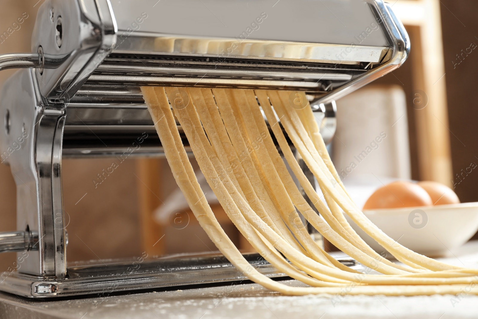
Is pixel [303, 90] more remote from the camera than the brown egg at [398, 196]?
no
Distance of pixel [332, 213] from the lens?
Relative to the camera, pixel [332, 213] sits at a depth of 43.7 cm.
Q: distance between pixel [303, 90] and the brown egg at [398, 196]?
The estimated distance from the brown egg at [398, 196] to pixel [303, 90] is 16.5 cm.
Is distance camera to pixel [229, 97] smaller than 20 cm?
no
